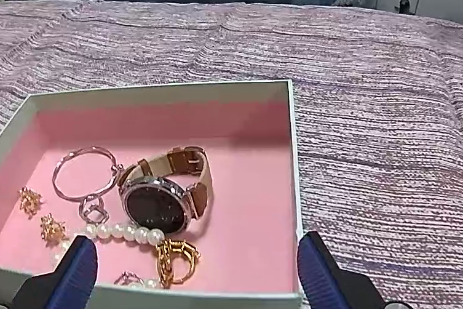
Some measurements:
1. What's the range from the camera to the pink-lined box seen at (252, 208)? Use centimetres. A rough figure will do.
22 cm
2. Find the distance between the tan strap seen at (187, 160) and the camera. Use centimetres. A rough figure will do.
25 cm
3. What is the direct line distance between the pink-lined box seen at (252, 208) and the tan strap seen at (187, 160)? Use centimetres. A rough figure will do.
5 cm
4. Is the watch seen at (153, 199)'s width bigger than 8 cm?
nope
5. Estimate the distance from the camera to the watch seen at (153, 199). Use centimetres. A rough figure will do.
20 cm
